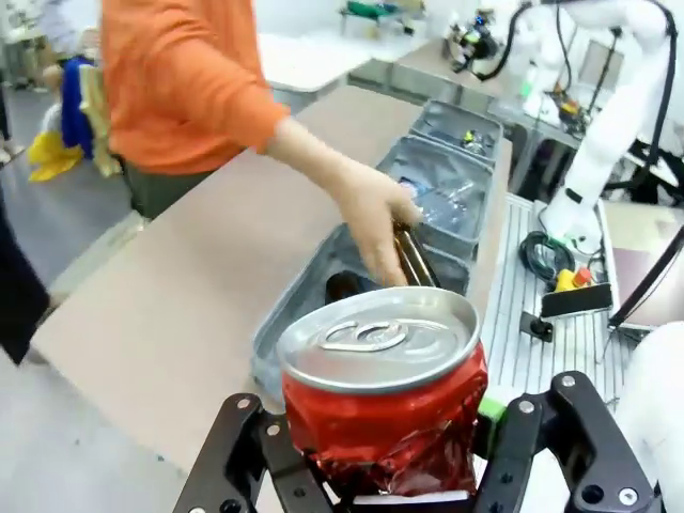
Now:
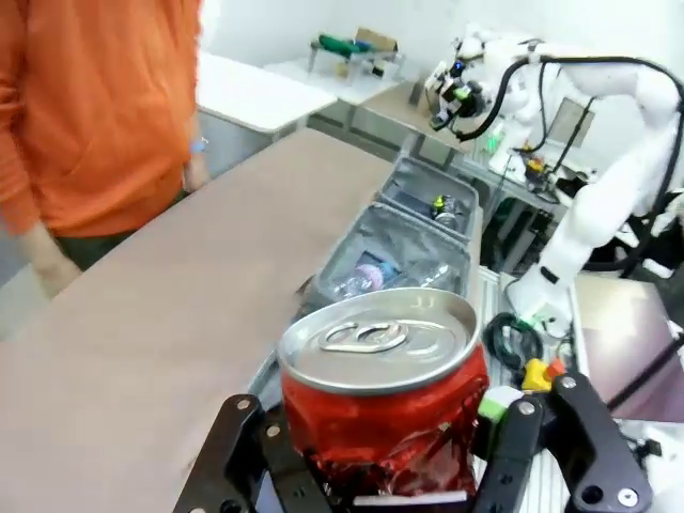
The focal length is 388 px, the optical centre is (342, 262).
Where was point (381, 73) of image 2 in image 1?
[412, 31]
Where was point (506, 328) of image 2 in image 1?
[538, 246]
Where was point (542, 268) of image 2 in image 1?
[567, 190]
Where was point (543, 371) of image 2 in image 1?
[572, 279]
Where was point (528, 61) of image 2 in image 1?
[531, 4]
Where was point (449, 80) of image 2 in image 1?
[463, 29]
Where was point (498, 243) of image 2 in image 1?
[542, 186]
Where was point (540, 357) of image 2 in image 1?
[571, 269]
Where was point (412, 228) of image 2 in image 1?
[440, 153]
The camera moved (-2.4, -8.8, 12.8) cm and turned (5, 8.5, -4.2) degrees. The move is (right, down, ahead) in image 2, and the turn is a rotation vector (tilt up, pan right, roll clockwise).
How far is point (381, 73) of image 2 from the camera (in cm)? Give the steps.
Match in image 1: (412, 31)
Lens distortion: too large to triangulate
Depth: about 243.0 cm
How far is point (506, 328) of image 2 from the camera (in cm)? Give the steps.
Match in image 1: (538, 246)
Lens distortion: too large to triangulate
Depth: about 89.0 cm
